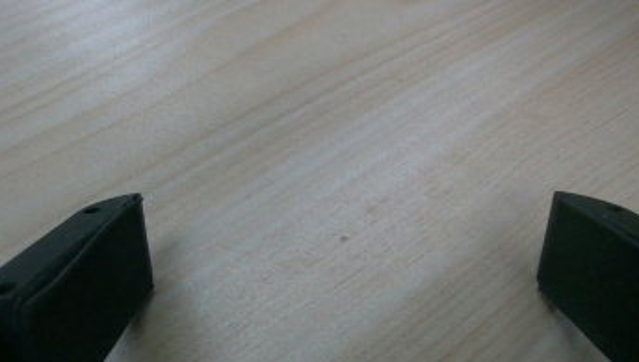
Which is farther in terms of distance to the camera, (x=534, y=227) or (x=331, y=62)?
(x=331, y=62)

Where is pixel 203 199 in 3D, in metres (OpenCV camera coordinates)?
(-0.031, 0.005, 0.106)

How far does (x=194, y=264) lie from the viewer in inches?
3.88

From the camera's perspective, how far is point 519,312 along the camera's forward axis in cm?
9.6

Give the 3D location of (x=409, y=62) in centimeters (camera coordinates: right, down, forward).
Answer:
(2.9, -3.8, 13.0)

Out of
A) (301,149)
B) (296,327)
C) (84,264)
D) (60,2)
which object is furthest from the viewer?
(60,2)

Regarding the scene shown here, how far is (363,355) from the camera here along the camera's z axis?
91mm

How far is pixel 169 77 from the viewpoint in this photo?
0.408ft

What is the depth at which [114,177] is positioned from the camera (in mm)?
108

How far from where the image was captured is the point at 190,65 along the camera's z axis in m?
0.126

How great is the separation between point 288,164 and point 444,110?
5.0cm

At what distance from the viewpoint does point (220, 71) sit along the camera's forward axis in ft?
0.413

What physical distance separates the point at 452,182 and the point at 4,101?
133mm

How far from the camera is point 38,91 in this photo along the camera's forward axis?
4.73 inches

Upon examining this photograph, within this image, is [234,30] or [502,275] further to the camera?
[234,30]

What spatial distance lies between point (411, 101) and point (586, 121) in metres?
0.053

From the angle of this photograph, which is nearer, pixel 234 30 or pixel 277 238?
pixel 277 238

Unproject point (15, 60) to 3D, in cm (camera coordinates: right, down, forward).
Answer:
(-9.7, -3.8, 12.5)

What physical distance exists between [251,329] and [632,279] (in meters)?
0.073

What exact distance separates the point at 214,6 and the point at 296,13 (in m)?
0.029

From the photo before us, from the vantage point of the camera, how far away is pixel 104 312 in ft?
0.229

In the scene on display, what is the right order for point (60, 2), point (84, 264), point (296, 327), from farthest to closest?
point (60, 2), point (296, 327), point (84, 264)

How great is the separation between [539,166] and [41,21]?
6.49 inches
